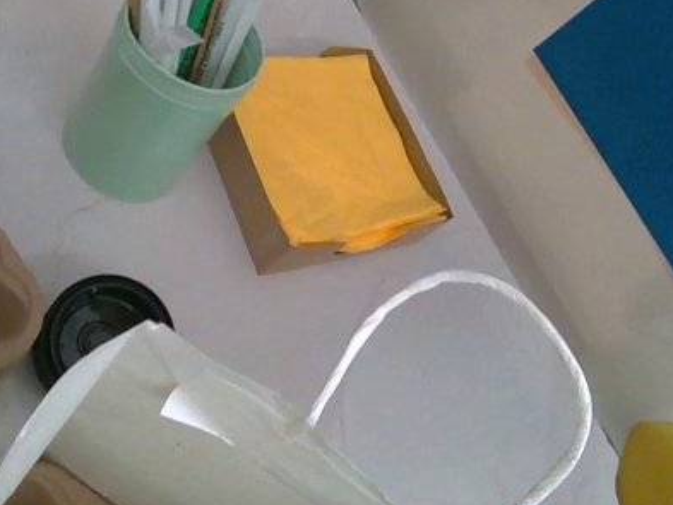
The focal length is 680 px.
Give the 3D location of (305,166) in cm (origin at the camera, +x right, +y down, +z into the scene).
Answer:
(-2.9, -7.9, 61.8)

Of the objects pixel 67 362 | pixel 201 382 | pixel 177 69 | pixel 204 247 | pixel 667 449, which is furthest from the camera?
pixel 204 247

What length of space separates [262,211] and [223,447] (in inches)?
12.11

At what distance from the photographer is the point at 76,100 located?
1.813 ft

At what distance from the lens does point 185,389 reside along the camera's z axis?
9.99 inches

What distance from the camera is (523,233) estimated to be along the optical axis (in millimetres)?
846

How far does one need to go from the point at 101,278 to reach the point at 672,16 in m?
0.59

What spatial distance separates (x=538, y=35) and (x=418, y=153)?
0.705 ft

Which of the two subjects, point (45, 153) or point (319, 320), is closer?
point (45, 153)

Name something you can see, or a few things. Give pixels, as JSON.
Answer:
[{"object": "loose black lid", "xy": [100, 329]}]

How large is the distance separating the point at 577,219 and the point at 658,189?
9.4 centimetres

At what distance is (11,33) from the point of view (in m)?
0.54

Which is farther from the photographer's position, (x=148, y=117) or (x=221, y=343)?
(x=221, y=343)

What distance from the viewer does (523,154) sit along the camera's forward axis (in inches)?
32.28

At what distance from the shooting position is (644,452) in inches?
3.73

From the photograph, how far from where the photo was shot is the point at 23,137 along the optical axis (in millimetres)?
510

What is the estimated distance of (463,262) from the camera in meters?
0.75

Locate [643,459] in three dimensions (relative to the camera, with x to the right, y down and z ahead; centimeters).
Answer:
(4.0, 2.7, 9.5)
